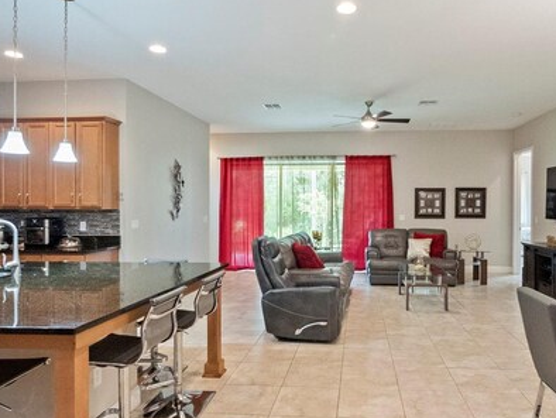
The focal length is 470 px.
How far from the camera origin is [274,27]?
4476mm

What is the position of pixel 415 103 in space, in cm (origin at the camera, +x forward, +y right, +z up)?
(728, 216, 163)

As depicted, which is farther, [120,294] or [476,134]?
[476,134]

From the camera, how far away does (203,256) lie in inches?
359

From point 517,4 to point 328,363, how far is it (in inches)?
133

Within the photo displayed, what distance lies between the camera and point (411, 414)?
2.89 metres

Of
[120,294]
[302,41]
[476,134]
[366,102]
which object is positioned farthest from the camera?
[476,134]

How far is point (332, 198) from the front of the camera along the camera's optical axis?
33.4 feet

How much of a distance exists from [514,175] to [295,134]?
471cm

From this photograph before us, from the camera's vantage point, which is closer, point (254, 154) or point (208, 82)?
point (208, 82)

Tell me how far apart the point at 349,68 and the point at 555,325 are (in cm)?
426

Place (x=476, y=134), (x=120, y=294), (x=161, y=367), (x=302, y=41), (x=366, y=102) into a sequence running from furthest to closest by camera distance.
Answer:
(x=476, y=134) → (x=366, y=102) → (x=302, y=41) → (x=161, y=367) → (x=120, y=294)

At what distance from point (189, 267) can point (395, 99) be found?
4667mm

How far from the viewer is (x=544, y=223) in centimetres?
779

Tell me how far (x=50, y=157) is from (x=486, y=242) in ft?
26.3

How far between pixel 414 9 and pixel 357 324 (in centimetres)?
338

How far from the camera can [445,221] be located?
974 cm

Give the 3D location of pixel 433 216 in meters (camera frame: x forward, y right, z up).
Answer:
(9.76, 3.36, -0.16)

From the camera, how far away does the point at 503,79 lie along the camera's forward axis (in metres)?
5.88

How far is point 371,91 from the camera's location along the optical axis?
21.5 feet

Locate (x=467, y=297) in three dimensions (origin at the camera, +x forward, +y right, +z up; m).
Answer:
(6.97, 2.99, -1.38)

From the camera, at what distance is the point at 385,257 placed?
886 centimetres

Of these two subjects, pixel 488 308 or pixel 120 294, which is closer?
pixel 120 294
